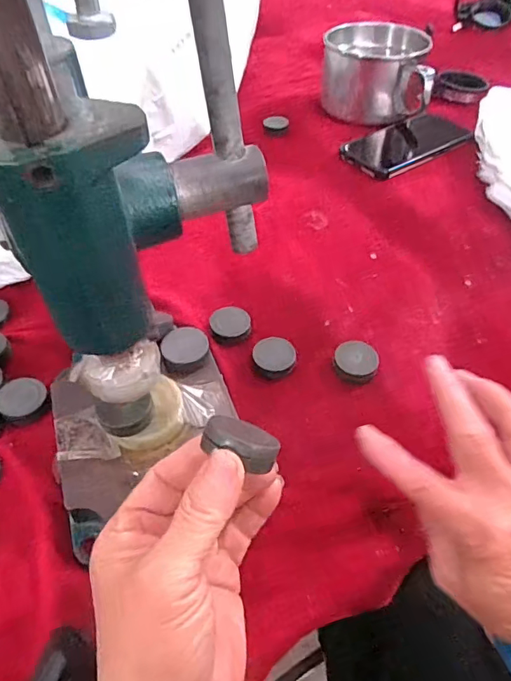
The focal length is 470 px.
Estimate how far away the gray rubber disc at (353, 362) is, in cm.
36.1
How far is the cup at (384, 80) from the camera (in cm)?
63.3
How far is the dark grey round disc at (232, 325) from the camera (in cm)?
38.6
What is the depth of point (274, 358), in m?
0.355
